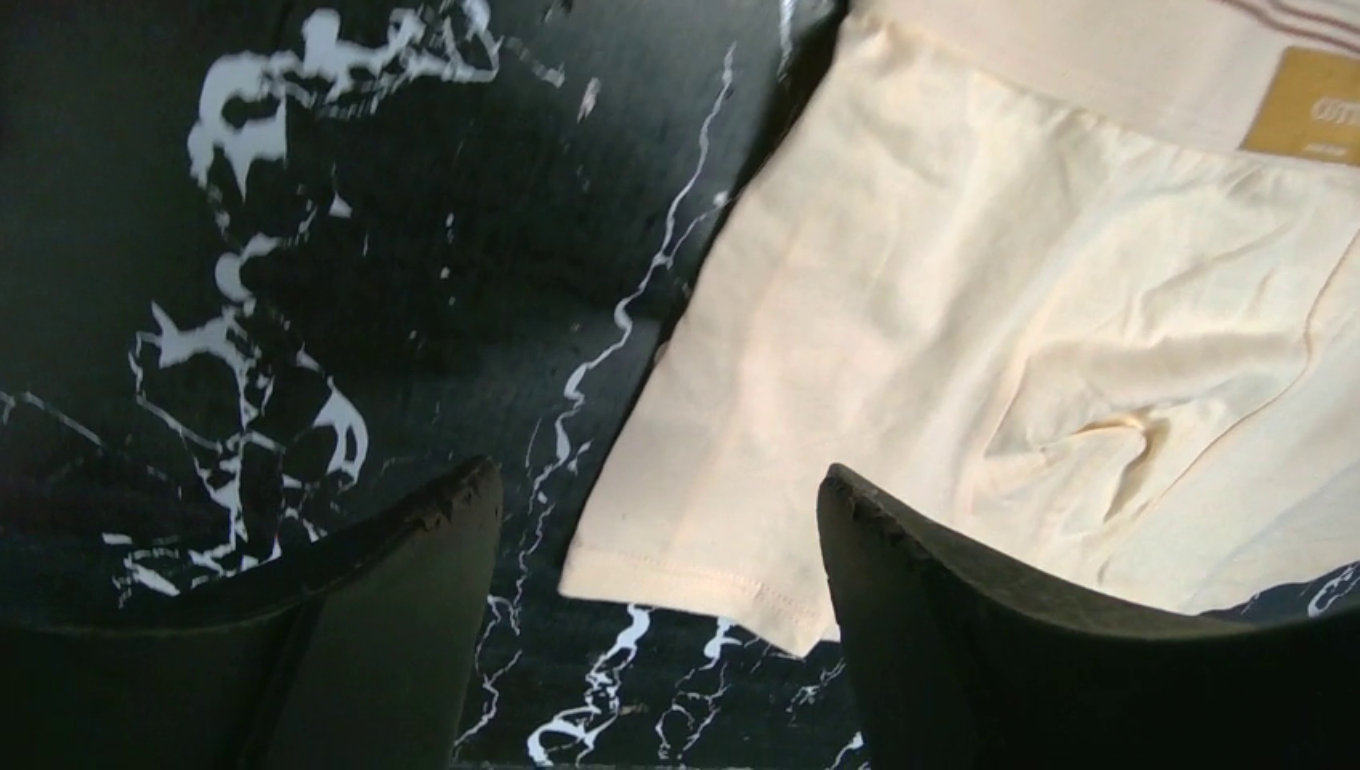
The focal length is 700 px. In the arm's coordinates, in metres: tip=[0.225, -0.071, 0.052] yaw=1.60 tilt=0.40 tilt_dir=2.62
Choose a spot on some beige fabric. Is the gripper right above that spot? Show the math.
Beige fabric: at (1027, 295)
Where the gripper would land: (626, 383)
Offset right in the image ≈ 0.114 m
Offset up in the image ≈ 0.016 m
Image right, in the arm's axes = (cos(yaw), sin(yaw)) = (cos(1.60), sin(1.60)) = (-0.029, 1.000)
Image up, in the arm's axes = (-sin(yaw), cos(yaw)) = (-1.000, -0.029)
Move = offset right × image right + offset up × image up = 0.114 × (-0.029, 1.000) + 0.016 × (-1.000, -0.029) = (-0.019, 0.114) m
New position = tip + move = (0.225, -0.071) + (-0.019, 0.114) = (0.206, 0.043) m
Distance to move = √((-0.019)² + 0.114²) = 0.116 m
Lined up (within 0.02 m)? 0.116 ≥ 0.02, so no
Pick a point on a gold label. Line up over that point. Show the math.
Gold label: at (1306, 127)
Where the gripper would land: (626, 383)
Offset right in the image ≈ 0.183 m
Offset up in the image ≈ 0.059 m
Image right, in the arm's axes = (cos(yaw), sin(yaw)) = (cos(1.60), sin(1.60)) = (-0.029, 1.000)
Image up, in the arm's axes = (-sin(yaw), cos(yaw)) = (-1.000, -0.029)
Move = offset right × image right + offset up × image up = 0.183 × (-0.029, 1.000) + 0.059 × (-1.000, -0.029) = (-0.064, 0.181) m
New position = tip + move = (0.225, -0.071) + (-0.064, 0.181) = (0.161, 0.110) m
Distance to move = √((-0.064)² + 0.181²) = 0.192 m
Lined up before the move (within 0.02 m)? 0.192 ≥ 0.02, so no
